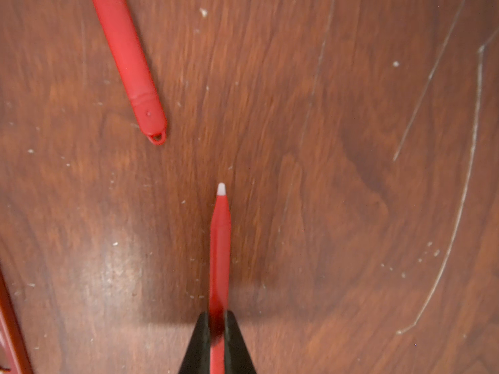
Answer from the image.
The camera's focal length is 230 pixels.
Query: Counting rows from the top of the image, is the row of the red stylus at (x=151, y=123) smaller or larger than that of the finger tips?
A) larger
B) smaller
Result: B
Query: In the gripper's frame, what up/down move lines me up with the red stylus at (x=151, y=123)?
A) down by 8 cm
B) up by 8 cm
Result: B
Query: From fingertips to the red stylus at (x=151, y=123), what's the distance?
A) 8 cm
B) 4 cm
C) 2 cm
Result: A
